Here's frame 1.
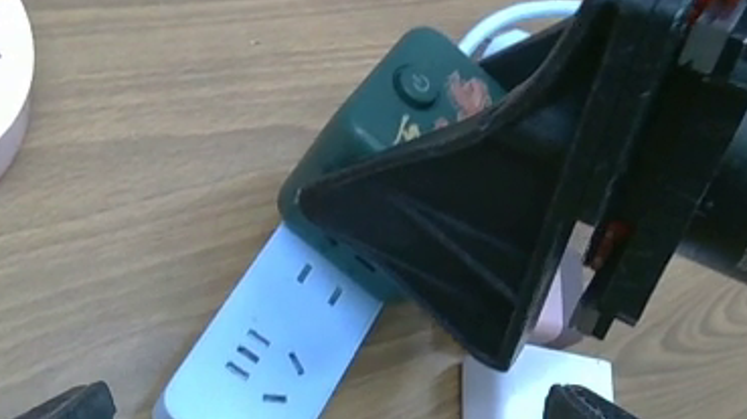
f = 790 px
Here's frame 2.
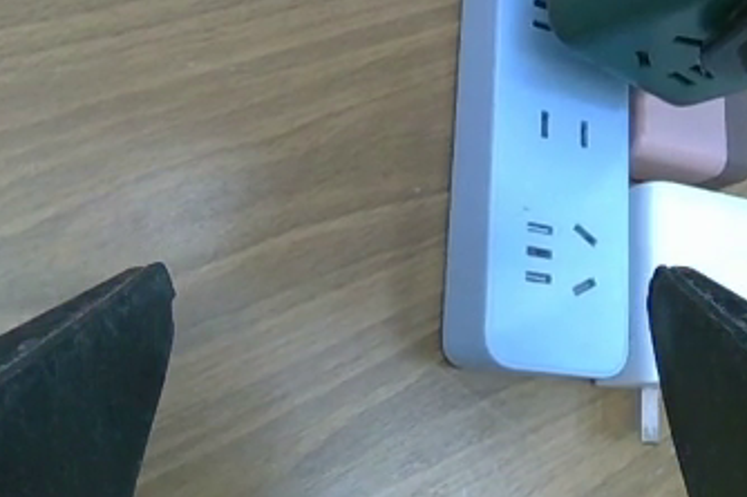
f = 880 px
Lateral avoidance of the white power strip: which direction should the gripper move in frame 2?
left
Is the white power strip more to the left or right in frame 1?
left
